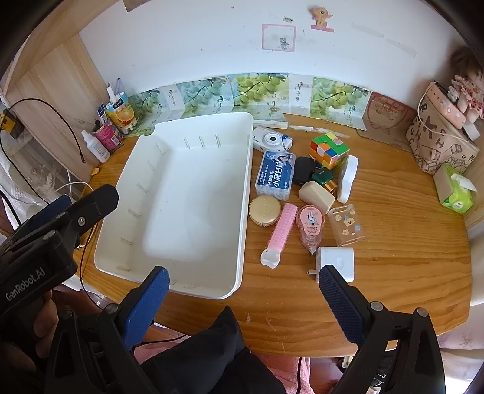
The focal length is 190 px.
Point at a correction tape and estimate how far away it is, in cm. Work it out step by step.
Location: (309, 226)
Edge pixels: (305, 205), (317, 247)
Size in pixels = sqrt((317 - 305)^2 + (247 - 205)^2) = 44 px
Physical size ≈ 7.0 cm
Distance from the camera = focal length * physical size / size in pixels = 190 * 7.0 / 44 = 30.2 cm
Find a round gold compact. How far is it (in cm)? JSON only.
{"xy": [264, 210], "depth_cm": 30.6}
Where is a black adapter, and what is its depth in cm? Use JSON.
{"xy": [304, 170], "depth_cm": 31.9}
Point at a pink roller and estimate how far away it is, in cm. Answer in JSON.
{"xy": [279, 232], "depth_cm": 27.6}
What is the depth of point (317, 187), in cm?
28.0
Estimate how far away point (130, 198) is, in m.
0.325
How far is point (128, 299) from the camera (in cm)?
7.2
